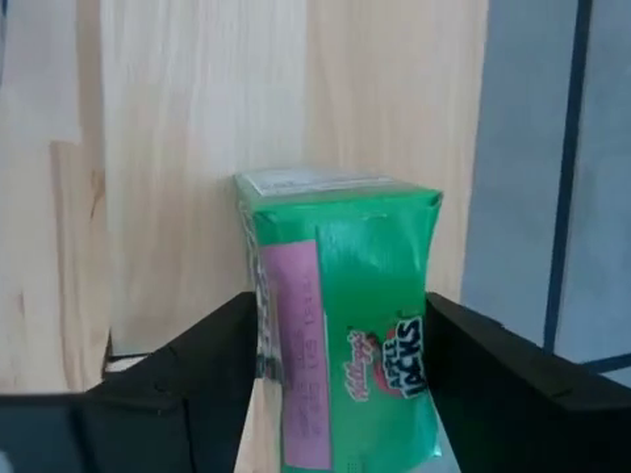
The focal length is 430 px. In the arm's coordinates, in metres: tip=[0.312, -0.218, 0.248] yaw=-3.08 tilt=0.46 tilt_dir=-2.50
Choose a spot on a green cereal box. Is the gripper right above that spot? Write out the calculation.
Green cereal box: pixel (339, 225)
Going straight down, the gripper lands at: (341, 311)
Error right in the image ≈ -0.011 m
Error up in the image ≈ 0.024 m
Image right, in the arm's axes = (cos(yaw), sin(yaw)) = (cos(-3.08), sin(-3.08)) = (-0.998, -0.062)
Image up, in the arm's axes = (-sin(yaw), cos(yaw)) = (0.062, -0.998)
Move = error right * image right + error up * image up = -0.011 * (-0.998, -0.062) + 0.024 * (0.062, -0.998) = (0.012, -0.023) m
Goal = tip + move = (0.312, -0.218) + (0.012, -0.023) = (0.324, -0.241) m
Length of the move = sqrt(0.012^2 + (-0.023)^2) = 0.026 m
Lined up (within 0.02 m)? 0.026 >= 0.02, so no
